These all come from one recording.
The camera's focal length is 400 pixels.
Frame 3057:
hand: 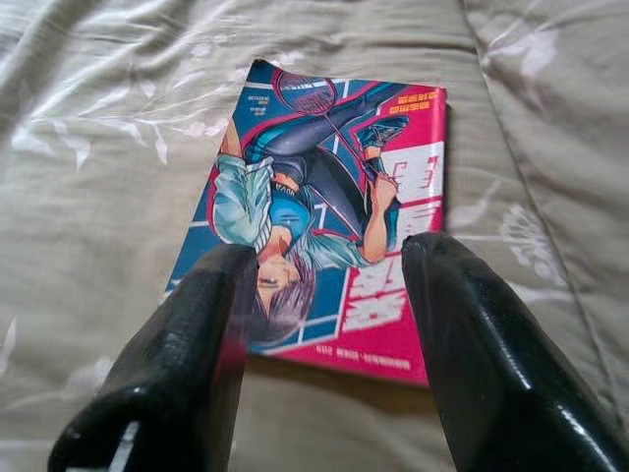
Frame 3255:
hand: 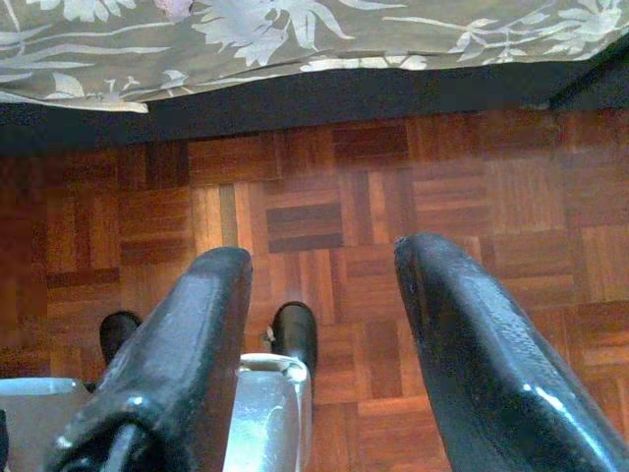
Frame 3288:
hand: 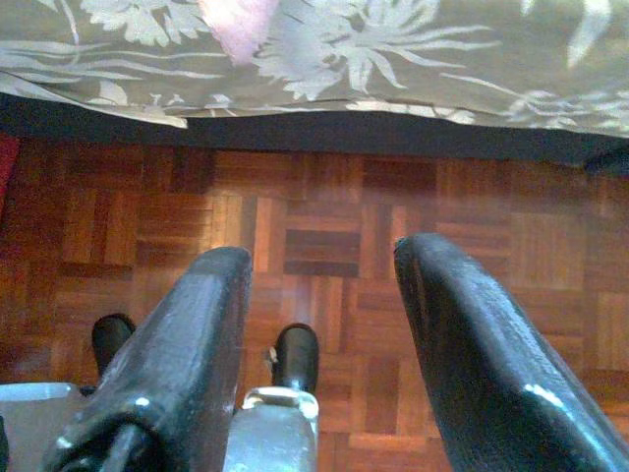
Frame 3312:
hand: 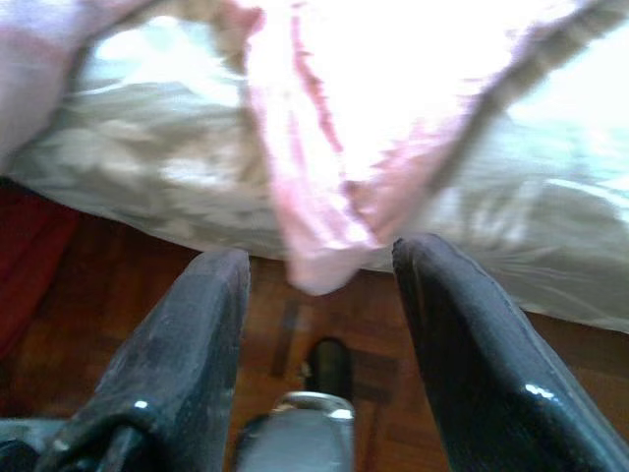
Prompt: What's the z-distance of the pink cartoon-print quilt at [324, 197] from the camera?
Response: 22.1 cm or so.

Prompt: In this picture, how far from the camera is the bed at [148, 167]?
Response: Looks like 28.8 cm.

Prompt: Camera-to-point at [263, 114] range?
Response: Approximately 22.8 cm.

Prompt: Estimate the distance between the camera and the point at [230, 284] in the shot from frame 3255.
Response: Looks like 7.6 cm.

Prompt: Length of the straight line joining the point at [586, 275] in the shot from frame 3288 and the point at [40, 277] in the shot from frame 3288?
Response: Looks like 95.4 cm.

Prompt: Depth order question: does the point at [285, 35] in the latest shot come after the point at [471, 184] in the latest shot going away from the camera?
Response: no

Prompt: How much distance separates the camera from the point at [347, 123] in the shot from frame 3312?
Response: About 21.3 cm.

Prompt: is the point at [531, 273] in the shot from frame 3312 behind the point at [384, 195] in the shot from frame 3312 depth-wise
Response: yes

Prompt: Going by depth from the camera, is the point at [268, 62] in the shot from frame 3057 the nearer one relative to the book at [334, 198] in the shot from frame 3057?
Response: no

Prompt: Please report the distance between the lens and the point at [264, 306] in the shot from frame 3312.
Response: Maybe 67.2 cm.

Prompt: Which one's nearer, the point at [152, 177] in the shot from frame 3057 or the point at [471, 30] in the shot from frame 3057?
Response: The point at [152, 177] in the shot from frame 3057, I think.

